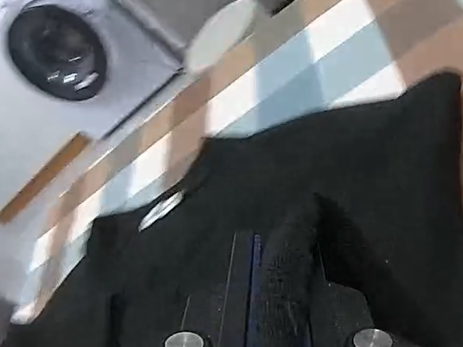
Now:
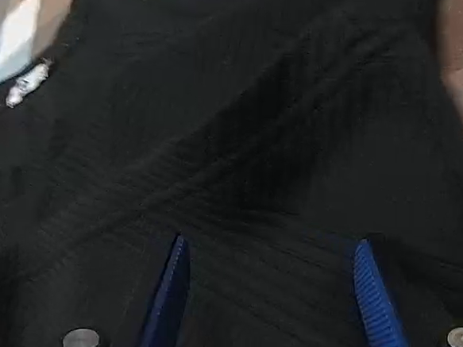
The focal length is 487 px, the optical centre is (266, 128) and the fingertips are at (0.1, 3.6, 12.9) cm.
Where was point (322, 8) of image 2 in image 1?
[383, 150]
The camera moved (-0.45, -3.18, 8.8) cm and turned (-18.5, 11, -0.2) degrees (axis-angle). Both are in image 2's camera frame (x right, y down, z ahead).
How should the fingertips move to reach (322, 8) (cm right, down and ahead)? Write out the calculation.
Same point in image 1: (383, 150)
Lens distortion: too large to triangulate
Depth ≈ 18.4 cm
Right of the camera = (x − centre x) × depth / focal length = (322 − 266) × 18.4 / 487 = 2.1 cm
Down from the camera = (y − centre y) × depth / focal length = (8 − 128) × 18.4 / 487 = -4.5 cm
Offset = (right, down, depth) − fingertips = (2.1, -4.5, 18.4) − (0.1, 3.6, 12.9) = (2.0, -8.1, 5.5) cm
Is that point where the fingertips would close? no
